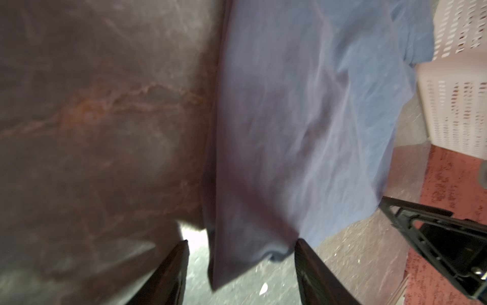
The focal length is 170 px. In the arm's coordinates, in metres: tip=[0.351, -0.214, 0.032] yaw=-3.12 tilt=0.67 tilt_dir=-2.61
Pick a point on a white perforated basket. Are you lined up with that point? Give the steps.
White perforated basket: at (442, 95)
Where the gripper would land, going straight down: (220, 229)
Gap right in the picture ≈ 0.429 m
Gap up in the picture ≈ 0.109 m
Picture right, in the arm's axes = (cos(yaw), sin(yaw)) = (cos(-3.12), sin(-3.12)) = (-1.000, -0.022)
Picture up, in the arm's axes = (-sin(yaw), cos(yaw)) = (0.022, -1.000)
Move = gap right × picture right + gap up × picture up = 0.429 × (-1.000, -0.022) + 0.109 × (0.022, -1.000) = (-0.427, -0.118) m
Goal = tip + move = (0.351, -0.214) + (-0.427, -0.118) = (-0.076, -0.332) m
Length of the move = √((-0.427)² + (-0.118)²) = 0.443 m
Lined up (within 0.02 m)? 0.443 ≥ 0.02, so no
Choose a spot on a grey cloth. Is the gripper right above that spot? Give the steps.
Grey cloth: at (317, 85)
Where the gripper would land, going straight down: (220, 229)
Gap right in the picture ≈ 0.056 m
Gap up in the picture ≈ 0.087 m
Picture right, in the arm's axes = (cos(yaw), sin(yaw)) = (cos(-3.12), sin(-3.12)) = (-1.000, -0.022)
Picture up, in the arm's axes = (-sin(yaw), cos(yaw)) = (0.022, -1.000)
Move = gap right × picture right + gap up × picture up = 0.056 × (-1.000, -0.022) + 0.087 × (0.022, -1.000) = (-0.054, -0.088) m
Goal = tip + move = (0.351, -0.214) + (-0.054, -0.088) = (0.297, -0.302) m
Length of the move = √((-0.054)² + (-0.088)²) = 0.103 m
Lined up (within 0.02 m)? 0.103 ≥ 0.02, so no
